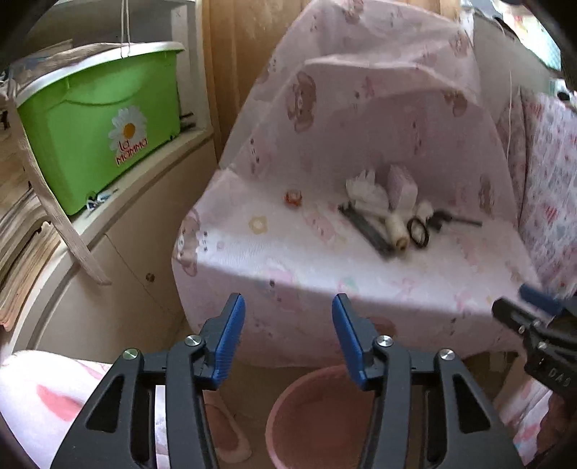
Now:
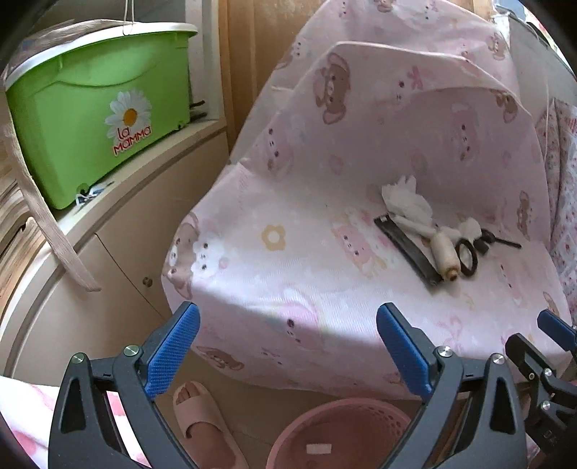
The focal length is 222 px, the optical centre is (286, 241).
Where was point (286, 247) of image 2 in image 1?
[268, 231]
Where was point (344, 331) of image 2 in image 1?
[312, 286]
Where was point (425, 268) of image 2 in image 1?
[379, 241]
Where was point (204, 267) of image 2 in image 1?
[205, 249]
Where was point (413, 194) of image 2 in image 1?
[372, 185]
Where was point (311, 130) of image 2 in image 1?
[284, 138]
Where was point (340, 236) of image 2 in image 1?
[310, 221]
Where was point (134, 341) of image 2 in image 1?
[139, 333]
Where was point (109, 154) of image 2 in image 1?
[112, 164]
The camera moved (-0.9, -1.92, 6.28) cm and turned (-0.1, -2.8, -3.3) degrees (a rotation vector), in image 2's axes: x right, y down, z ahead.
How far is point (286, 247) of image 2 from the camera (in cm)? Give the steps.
Same point in image 1: (268, 231)
Lens distortion: small
With the camera's turn undone = (268, 231) rotated by (0.1, 2.8, 3.3) degrees = (279, 230)
Disparity in y = 230 - 247 = -17 px
Pixels from centre = 230 - 241 = -11 px
Depth = (focal length * move down - pixels from centre * move ahead) / disparity = (222 * (-1.92) - (-11) * 6.28) / (-17) = (-426.24 - (-69.08)) / (-17) = -357.16 / (-17) = 21.0 cm
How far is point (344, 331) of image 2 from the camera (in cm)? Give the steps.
Same point in image 1: (312, 286)
Lens distortion: too large to triangulate
Depth by eye ~ 14.6 cm
